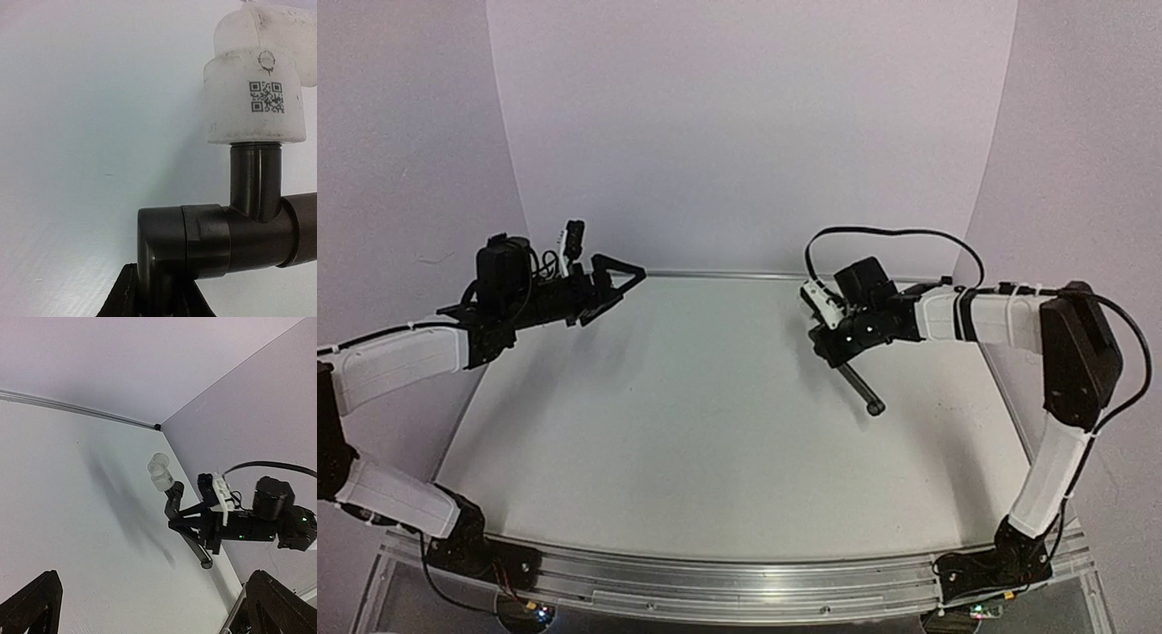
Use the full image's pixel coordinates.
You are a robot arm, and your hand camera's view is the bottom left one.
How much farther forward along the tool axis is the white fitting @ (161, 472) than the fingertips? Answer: 0.334 metres
